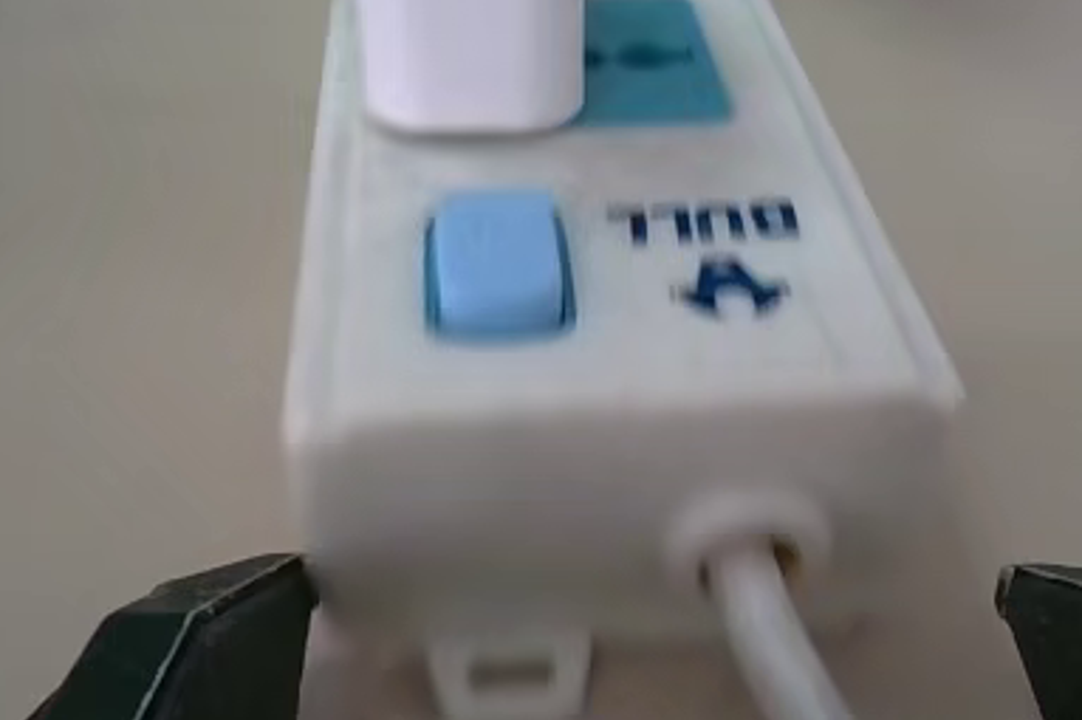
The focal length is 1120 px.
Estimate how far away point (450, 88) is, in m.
0.113
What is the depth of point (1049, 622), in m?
0.095
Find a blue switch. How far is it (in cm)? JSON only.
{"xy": [498, 266], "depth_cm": 9.7}
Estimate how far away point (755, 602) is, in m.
0.099
